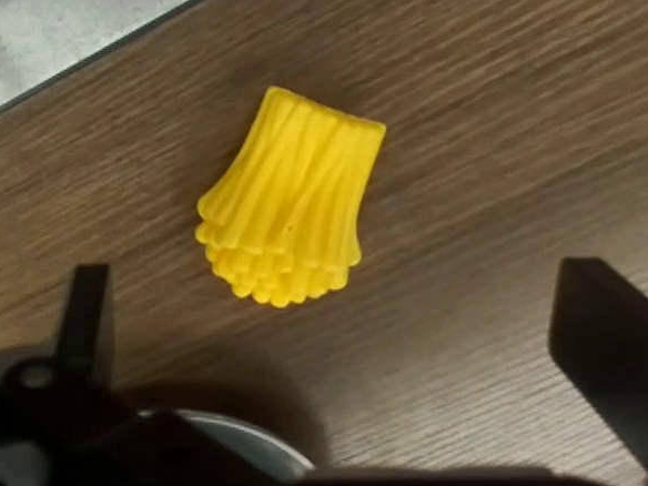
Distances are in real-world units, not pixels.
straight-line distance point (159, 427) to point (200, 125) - 18.7 cm
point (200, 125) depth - 27.0 cm
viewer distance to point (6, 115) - 25.6 cm
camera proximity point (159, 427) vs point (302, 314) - point (159, 427)
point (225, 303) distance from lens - 29.6 cm
